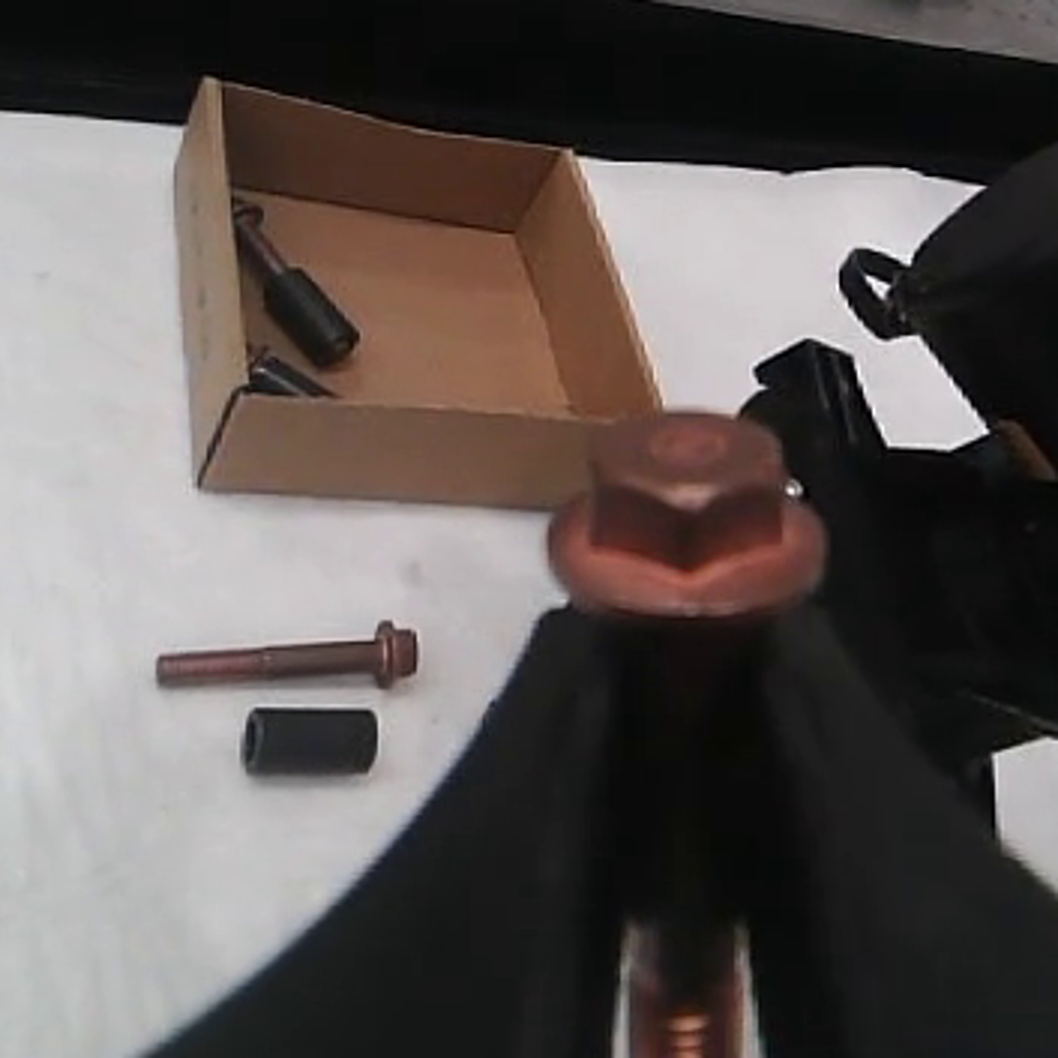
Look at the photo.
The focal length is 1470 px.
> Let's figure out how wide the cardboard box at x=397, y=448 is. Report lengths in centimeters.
roughly 15.6 cm
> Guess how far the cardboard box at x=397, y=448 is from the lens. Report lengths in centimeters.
47.1 cm.
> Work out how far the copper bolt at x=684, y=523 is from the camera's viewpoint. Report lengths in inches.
Close to 3.9 in.
